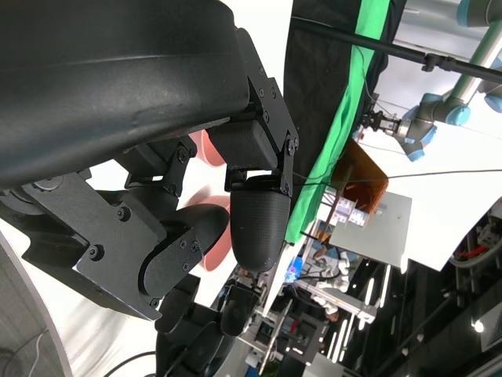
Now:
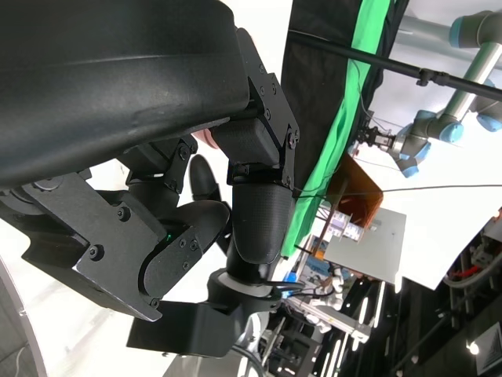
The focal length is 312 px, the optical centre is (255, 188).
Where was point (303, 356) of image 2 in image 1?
[311, 336]
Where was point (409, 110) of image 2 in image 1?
[415, 91]
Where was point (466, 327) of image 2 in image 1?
[471, 306]
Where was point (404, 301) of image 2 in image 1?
[410, 281]
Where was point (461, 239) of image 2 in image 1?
[467, 220]
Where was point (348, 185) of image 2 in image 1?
[353, 171]
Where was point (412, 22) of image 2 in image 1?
[418, 1]
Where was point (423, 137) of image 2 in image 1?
[429, 120]
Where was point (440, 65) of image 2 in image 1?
[448, 45]
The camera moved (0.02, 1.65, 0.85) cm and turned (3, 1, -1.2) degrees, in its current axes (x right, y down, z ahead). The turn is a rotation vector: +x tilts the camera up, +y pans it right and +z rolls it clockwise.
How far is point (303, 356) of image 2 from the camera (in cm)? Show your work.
In image 1: (311, 336)
Lens distortion: small
Corrected for the turn = (311, 336) rotated by (-3, -1, 1.2) degrees = (303, 357)
Disparity in y = 357 - 356 = 1 px, too small to triangulate
Depth by eye: about 344.4 cm
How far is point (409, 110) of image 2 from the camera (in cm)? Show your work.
In image 1: (415, 91)
Lens distortion: small
Corrected for the turn = (415, 91) rotated by (-3, -1, 1.2) degrees = (408, 113)
Disparity in y = 113 - 110 = 3 px, too small to triangulate
Depth by eye: about 175.2 cm
